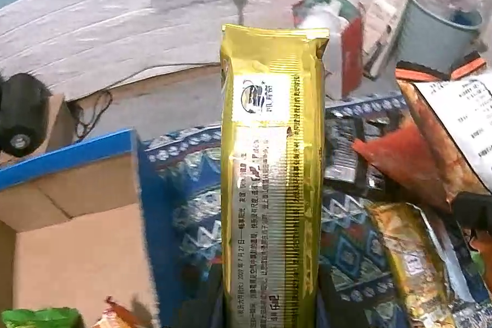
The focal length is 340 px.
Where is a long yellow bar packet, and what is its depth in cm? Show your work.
Position in the image: (273, 70)
Endpoints: (223, 272), (316, 276)
Apparent span = √((316 − 223)² + (276 − 272)²) = 93 px
Real span ≈ 2.9 cm
Depth = focal length × real span ÷ apparent span = 340 × 2.9 ÷ 93 = 10.6 cm
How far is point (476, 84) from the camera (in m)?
0.125
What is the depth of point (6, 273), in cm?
29.3
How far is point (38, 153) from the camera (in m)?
0.701
